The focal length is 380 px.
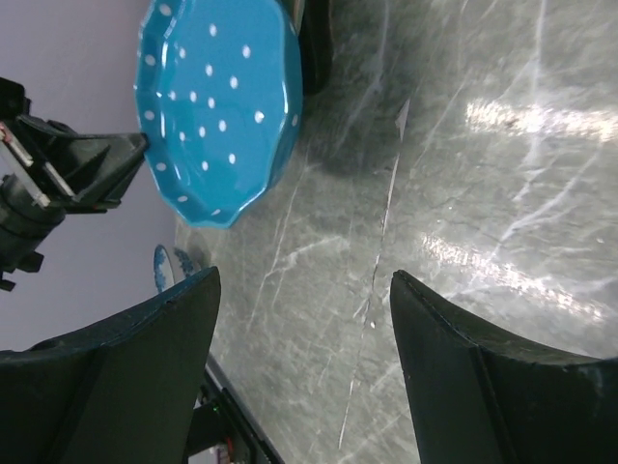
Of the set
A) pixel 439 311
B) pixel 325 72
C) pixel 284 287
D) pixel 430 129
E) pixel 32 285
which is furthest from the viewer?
pixel 32 285

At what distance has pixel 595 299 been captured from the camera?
0.602ft

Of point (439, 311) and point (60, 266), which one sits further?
point (60, 266)

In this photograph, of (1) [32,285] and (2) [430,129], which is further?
(1) [32,285]

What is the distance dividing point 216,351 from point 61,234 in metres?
0.338

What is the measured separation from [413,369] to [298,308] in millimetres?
295

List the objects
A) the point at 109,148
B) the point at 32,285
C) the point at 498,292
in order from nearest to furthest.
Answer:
1. the point at 498,292
2. the point at 109,148
3. the point at 32,285

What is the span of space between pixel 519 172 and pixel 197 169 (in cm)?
24.3

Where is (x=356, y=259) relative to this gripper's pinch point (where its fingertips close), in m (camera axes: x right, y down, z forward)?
(0.040, 0.006, 0.170)

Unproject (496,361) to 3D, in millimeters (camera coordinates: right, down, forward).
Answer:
(30, 22, 62)

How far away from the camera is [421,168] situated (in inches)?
10.15

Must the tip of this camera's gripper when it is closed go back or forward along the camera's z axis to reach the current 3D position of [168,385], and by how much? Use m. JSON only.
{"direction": "back", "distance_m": 0.051}

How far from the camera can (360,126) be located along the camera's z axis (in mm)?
299

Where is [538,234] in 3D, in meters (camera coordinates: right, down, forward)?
(0.119, 0.002, 0.201)

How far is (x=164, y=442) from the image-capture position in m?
0.096

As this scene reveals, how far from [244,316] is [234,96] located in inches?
12.59

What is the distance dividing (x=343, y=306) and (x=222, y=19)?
24.8 cm

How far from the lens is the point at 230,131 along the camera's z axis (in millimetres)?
286

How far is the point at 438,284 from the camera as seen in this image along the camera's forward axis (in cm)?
25.6

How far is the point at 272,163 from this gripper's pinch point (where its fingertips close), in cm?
10.4

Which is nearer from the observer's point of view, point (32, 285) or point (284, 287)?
point (284, 287)

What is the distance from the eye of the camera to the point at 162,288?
0.647 metres

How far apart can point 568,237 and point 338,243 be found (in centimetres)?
18.2

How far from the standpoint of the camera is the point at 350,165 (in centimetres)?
31.5

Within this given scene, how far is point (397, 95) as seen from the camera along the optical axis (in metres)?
0.268

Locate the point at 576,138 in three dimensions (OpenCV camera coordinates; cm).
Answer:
(12.7, -4.4, 18.3)

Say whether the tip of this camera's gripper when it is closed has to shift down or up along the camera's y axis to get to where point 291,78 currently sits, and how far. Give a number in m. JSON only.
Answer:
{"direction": "up", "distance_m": 0.109}
